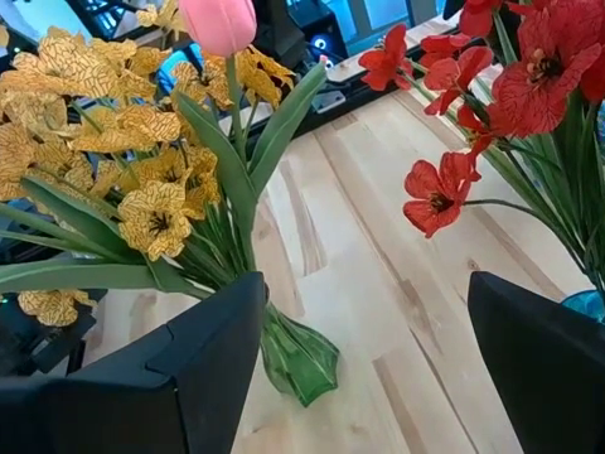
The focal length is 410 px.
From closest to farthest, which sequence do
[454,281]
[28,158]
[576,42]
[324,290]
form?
[576,42] < [28,158] < [454,281] < [324,290]

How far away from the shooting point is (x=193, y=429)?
6.5 centimetres

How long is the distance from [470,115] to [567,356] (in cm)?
11.9

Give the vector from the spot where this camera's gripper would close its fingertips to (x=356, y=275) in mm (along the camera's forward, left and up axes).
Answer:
(333, -39, -35)

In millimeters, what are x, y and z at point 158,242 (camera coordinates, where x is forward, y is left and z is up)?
(179, 61, -7)

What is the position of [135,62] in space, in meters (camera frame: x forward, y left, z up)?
(0.205, 0.081, 0.080)

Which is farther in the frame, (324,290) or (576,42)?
(324,290)

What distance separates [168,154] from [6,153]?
0.062 meters

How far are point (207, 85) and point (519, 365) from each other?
18.1 cm

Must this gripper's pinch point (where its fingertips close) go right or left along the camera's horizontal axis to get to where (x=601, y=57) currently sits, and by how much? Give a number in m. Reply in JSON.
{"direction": "right", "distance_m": 0.065}

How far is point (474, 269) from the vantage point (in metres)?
0.389

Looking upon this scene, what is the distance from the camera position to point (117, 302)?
0.569 m

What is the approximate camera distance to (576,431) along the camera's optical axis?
66 mm

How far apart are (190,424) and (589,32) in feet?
0.430

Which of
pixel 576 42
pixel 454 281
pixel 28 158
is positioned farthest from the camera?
pixel 454 281

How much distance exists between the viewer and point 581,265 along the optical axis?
19.7 centimetres

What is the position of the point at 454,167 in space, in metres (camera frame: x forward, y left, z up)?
(0.154, -0.059, 0.023)

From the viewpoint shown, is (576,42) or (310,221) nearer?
(576,42)

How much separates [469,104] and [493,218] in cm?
29.3

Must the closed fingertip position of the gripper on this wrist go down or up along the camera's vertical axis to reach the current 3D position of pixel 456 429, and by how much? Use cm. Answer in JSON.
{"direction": "down", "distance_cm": 13.8}

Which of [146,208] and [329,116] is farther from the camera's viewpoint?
[329,116]

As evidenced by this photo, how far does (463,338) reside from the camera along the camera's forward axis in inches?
13.73

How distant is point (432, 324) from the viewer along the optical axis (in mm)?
369

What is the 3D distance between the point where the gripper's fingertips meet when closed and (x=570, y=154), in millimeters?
113

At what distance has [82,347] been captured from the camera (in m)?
0.534

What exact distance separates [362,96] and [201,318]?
2.075 feet

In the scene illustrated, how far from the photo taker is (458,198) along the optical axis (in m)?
0.151
